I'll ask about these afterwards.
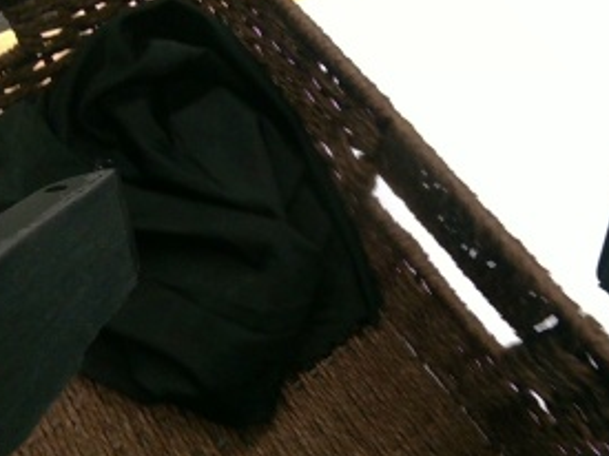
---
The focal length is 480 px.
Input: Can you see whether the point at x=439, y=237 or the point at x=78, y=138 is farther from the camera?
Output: Of the pair the point at x=439, y=237 and the point at x=78, y=138, the one farther out is the point at x=78, y=138.
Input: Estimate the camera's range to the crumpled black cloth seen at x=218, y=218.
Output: Looking through the camera, the crumpled black cloth seen at x=218, y=218 is about 0.183 m away.
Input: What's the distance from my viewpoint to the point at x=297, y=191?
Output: The camera is separated from the point at x=297, y=191 by 0.206 m.
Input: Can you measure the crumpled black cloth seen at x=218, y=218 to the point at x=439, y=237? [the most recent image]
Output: The distance separating the crumpled black cloth seen at x=218, y=218 and the point at x=439, y=237 is roughly 0.082 m.
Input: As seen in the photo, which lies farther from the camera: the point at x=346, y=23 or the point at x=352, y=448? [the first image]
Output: From the camera's viewpoint, the farther of the point at x=346, y=23 and the point at x=352, y=448 is the point at x=346, y=23.
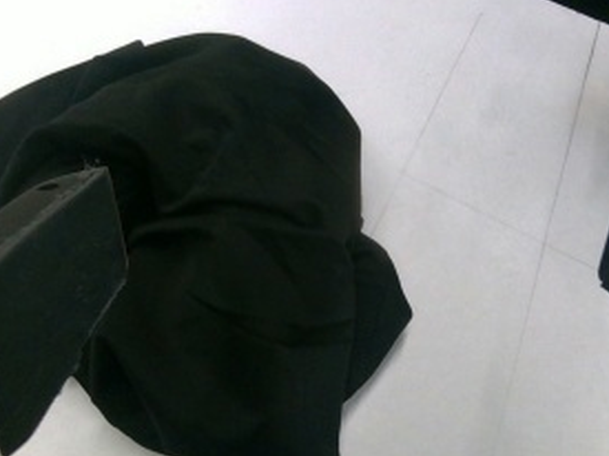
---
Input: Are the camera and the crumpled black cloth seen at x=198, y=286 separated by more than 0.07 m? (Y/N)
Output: Y
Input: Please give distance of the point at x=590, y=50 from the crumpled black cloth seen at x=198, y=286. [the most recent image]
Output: The direct distance between the point at x=590, y=50 and the crumpled black cloth seen at x=198, y=286 works out to 0.374 m.
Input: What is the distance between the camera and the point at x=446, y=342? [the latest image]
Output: In camera coordinates, the point at x=446, y=342 has a depth of 0.233 m.
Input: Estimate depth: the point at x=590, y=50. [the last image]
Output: Relative to the camera, the point at x=590, y=50 sits at a depth of 0.373 m.
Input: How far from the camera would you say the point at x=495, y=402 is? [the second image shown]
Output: From the lens, the point at x=495, y=402 is about 0.221 m away.
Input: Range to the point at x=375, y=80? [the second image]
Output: Looking through the camera, the point at x=375, y=80 is about 0.321 m away.
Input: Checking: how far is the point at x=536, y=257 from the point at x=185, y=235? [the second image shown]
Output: The distance from the point at x=536, y=257 to the point at x=185, y=235 is 0.198 m.
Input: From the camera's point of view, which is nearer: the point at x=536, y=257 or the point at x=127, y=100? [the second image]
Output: In the comparison between the point at x=536, y=257 and the point at x=127, y=100, the closer to the camera is the point at x=127, y=100.
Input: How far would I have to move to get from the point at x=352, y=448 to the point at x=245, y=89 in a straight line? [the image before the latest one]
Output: The vector from the point at x=352, y=448 to the point at x=245, y=89 has a length of 0.168 m.
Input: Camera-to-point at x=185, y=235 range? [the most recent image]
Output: Along the camera's viewing axis, the point at x=185, y=235 is 0.176 m out.
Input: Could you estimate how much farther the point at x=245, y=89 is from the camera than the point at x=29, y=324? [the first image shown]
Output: The front-to-back separation from the point at x=29, y=324 back to the point at x=245, y=89 is 0.142 m.
